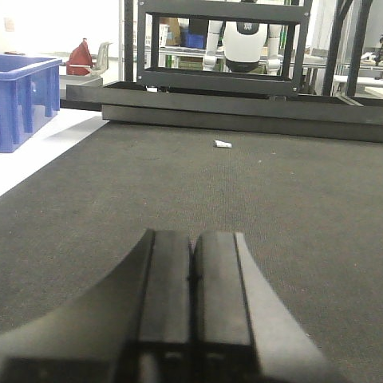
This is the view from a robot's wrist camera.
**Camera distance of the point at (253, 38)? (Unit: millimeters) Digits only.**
2434

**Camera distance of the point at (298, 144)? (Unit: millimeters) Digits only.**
859

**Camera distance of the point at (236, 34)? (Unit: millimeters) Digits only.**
2437

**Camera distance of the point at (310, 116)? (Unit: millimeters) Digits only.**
911

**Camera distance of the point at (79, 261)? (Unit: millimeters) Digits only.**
386

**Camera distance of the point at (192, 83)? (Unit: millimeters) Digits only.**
1568

